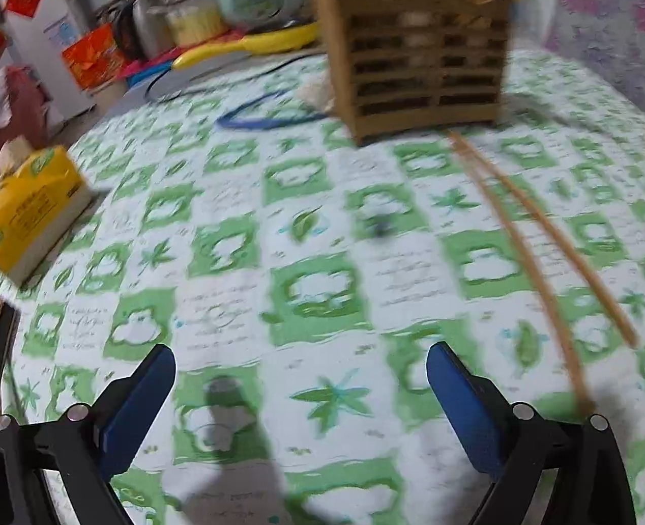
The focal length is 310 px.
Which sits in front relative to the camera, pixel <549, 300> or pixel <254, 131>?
pixel <549, 300>
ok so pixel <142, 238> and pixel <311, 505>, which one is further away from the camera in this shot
pixel <142, 238>
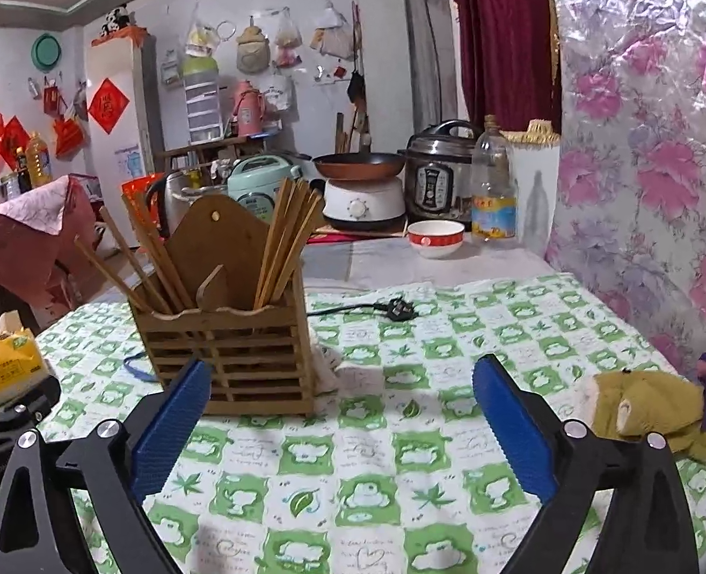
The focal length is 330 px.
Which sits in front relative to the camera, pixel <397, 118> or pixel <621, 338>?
pixel <621, 338>
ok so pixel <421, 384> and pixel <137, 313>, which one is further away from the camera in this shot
pixel <421, 384>
